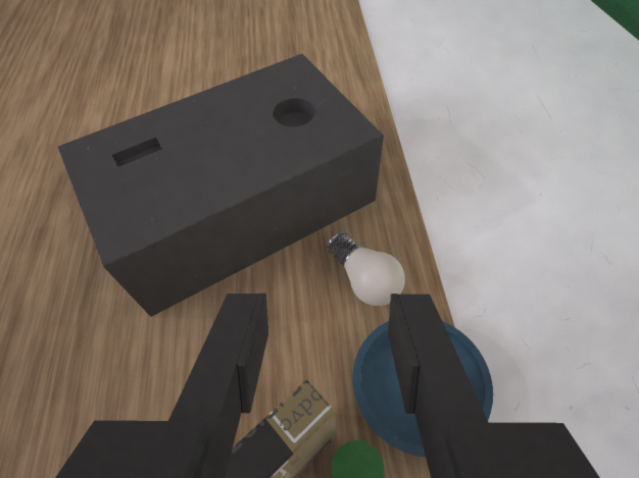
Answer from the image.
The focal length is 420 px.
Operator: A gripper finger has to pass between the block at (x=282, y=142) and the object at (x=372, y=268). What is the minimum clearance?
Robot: ~17 millimetres
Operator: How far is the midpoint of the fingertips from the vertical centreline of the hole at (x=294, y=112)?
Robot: ~124 millimetres
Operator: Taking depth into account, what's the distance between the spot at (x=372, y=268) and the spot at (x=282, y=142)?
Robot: ~75 millimetres
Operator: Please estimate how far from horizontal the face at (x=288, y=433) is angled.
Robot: ~0 degrees
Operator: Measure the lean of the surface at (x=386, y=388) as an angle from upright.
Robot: ~90 degrees
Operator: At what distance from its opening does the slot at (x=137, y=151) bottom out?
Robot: ~6 millimetres
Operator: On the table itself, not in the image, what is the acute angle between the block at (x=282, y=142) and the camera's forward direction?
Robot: ~61 degrees
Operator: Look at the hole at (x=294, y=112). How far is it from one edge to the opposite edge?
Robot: ~22 millimetres
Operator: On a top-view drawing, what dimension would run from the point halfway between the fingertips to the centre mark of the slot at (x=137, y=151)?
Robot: ~133 millimetres
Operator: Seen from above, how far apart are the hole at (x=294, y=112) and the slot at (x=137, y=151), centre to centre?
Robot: ~79 millimetres
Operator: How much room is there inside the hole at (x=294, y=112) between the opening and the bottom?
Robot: ~9 millimetres
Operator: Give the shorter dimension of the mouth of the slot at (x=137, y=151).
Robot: ~10 millimetres
